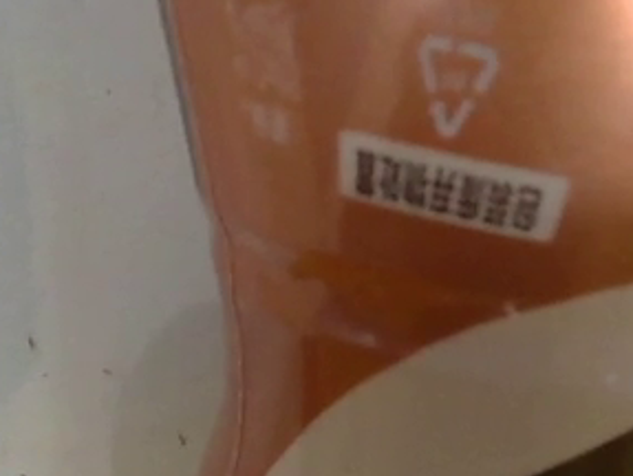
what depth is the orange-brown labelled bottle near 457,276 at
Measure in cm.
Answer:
4.5 cm.
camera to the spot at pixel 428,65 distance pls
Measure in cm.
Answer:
4.1 cm.
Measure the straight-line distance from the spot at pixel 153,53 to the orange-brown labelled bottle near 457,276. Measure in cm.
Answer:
5.1 cm.
